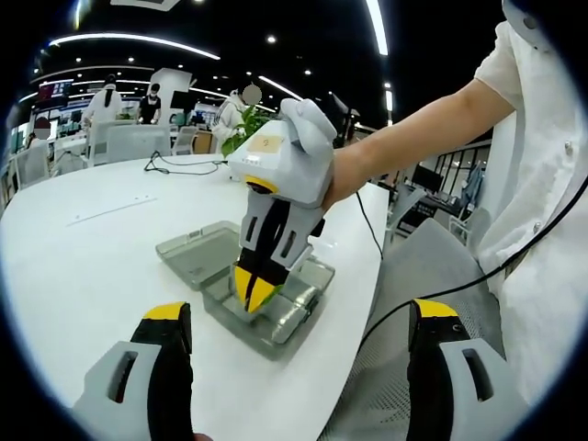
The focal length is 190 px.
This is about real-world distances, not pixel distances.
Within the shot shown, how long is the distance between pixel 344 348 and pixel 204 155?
1.256 meters

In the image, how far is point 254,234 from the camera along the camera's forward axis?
0.623 ft

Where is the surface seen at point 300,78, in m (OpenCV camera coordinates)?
(0.058, -3.553, 3.942)

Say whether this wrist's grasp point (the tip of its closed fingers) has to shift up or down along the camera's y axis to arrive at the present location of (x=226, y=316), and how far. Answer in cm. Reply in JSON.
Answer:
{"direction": "down", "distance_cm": 4.3}

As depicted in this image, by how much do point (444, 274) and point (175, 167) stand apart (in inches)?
38.01

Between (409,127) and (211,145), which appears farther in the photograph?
(211,145)

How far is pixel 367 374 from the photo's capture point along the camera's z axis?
0.160 meters

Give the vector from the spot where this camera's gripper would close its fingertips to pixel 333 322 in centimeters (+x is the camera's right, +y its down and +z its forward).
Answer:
(4.5, 8.5, 12.6)

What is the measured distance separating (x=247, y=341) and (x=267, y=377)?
0.050m

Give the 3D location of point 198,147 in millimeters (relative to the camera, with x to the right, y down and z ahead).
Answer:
(-2380, -1722, 3959)

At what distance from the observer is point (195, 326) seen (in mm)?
178

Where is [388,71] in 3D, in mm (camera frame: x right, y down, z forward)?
(1780, -2948, 2692)

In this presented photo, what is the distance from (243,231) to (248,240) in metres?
0.011

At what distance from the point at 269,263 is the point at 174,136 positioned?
3.238m

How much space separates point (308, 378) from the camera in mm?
156

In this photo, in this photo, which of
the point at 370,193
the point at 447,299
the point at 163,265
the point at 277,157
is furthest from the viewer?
the point at 370,193

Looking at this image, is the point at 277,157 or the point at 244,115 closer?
the point at 277,157

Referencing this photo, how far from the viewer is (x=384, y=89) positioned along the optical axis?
342.3 cm

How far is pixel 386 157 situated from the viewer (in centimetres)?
19.6

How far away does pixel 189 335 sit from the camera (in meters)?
0.080

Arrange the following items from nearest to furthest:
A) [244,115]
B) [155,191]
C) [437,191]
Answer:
1. [155,191]
2. [244,115]
3. [437,191]

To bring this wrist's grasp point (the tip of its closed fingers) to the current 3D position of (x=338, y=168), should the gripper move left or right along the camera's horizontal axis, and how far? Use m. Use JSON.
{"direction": "right", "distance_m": 0.037}

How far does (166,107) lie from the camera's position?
3508 mm

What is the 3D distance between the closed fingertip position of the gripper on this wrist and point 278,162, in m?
0.097

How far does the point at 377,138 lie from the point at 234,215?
375 millimetres

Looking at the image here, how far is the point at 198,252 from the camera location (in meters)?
0.268

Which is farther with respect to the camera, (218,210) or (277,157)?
(218,210)
